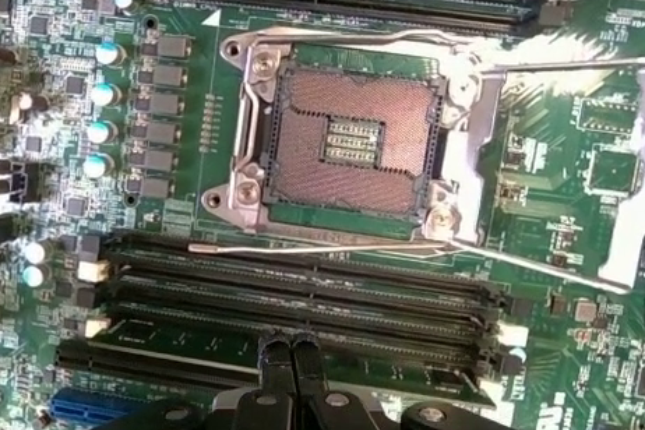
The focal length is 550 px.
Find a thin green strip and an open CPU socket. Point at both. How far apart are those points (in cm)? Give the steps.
Thin green strip: pixel (211, 339), depth ≈ 19.7 cm
Open CPU socket: pixel (349, 136), depth ≈ 19.8 cm
Gap in the image plane ≈ 8.8 cm
Depth gap = 19.8 − 19.7 = 0.1 cm
Straight-line distance = √(gap in the image plane² + depth gap²) = √(8.8² + 0.1²) = 8.8 cm
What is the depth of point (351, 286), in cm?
20.2
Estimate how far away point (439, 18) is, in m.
0.19
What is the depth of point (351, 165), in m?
0.20
